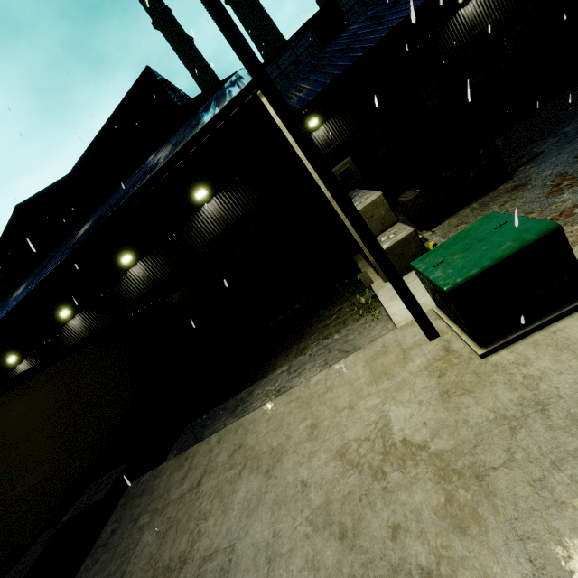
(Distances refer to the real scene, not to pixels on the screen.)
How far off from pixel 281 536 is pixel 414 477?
1.79 metres

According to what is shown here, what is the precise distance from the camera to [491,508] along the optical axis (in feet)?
8.13

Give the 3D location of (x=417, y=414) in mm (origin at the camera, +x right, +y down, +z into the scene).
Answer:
(1629, 1583, 3658)

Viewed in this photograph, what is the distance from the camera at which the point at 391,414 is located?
390cm

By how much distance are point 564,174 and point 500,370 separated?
18.5 feet

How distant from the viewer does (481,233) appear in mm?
3998

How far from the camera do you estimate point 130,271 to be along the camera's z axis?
14.5 m

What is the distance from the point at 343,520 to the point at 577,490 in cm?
213

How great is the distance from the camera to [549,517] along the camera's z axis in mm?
2215

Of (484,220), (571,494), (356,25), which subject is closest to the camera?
(571,494)

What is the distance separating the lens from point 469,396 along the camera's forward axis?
3.42 meters

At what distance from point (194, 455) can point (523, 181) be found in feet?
33.4

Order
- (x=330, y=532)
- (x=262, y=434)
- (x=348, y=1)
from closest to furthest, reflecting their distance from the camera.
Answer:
(x=330, y=532)
(x=262, y=434)
(x=348, y=1)

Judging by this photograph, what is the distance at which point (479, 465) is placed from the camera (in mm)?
2785

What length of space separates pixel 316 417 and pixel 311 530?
5.34 ft

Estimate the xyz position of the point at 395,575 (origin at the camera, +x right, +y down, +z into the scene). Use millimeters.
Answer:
(926, 2502, 2521)

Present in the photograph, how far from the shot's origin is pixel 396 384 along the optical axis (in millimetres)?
4285

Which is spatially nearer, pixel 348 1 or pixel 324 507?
pixel 324 507

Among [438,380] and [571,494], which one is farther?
[438,380]

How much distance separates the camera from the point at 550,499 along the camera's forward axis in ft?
7.52

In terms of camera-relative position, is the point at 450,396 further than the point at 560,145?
No

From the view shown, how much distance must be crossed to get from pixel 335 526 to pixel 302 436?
1.50m

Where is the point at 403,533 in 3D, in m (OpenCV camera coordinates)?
(1.08, 2.31, 2.73)
